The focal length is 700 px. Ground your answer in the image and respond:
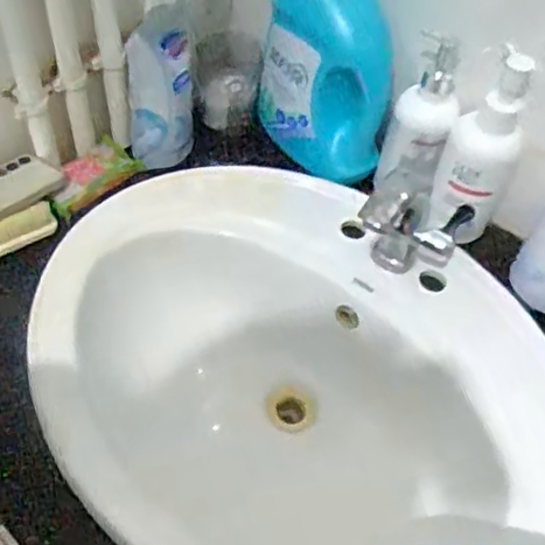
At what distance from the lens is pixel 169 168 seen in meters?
0.815

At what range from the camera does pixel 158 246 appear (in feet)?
2.504

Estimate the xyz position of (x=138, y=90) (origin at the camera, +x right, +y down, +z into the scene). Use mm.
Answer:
(-144, -195, 741)

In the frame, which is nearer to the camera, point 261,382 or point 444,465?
point 444,465

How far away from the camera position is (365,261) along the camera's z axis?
758 mm

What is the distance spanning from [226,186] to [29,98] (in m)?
0.234

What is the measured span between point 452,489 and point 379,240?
0.841 feet

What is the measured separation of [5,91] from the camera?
0.729 m

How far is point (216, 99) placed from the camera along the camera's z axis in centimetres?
82.4

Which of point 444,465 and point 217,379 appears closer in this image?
point 444,465

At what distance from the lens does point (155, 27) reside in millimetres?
697

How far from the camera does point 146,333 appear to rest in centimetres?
78.6

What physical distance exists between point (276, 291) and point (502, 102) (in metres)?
0.301

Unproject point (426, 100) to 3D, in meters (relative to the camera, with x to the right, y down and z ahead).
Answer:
(0.158, -0.177, 0.734)

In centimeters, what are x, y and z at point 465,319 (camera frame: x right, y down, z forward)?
(19.6, 4.7, 73.7)

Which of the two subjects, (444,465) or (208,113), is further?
(208,113)

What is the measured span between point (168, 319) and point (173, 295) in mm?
28

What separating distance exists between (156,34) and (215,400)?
40.6 centimetres

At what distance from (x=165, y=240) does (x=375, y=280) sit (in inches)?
9.06

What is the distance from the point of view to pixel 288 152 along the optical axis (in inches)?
33.07

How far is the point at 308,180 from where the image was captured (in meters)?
0.820
